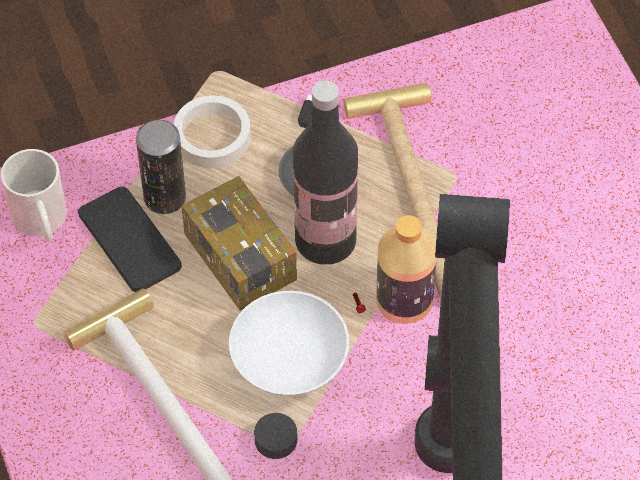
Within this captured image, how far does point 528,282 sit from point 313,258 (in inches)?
10.40

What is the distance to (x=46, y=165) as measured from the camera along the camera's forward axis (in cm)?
255.2

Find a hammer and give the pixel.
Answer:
(402, 148)

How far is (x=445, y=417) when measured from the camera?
90.99 inches

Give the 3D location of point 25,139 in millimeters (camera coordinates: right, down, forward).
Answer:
(-523, -178, 3685)

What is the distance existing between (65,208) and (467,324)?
2.673 ft

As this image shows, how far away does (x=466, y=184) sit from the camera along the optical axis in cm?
261.1

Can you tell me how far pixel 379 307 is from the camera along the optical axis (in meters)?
2.504

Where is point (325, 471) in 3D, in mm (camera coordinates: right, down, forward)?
(6, 267, 2391)

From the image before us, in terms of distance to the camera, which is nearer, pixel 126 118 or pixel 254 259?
pixel 254 259

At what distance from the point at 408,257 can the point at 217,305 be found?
0.858ft

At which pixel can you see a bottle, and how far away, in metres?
[325,182], 2.398 metres

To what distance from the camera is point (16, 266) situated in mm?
2546

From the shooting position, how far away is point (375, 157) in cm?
263.4

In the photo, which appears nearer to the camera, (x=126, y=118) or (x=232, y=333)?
(x=232, y=333)

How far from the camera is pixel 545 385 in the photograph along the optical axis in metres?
2.452

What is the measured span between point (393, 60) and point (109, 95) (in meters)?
1.124

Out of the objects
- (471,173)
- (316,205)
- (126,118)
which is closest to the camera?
(316,205)

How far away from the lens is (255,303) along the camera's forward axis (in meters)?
2.472
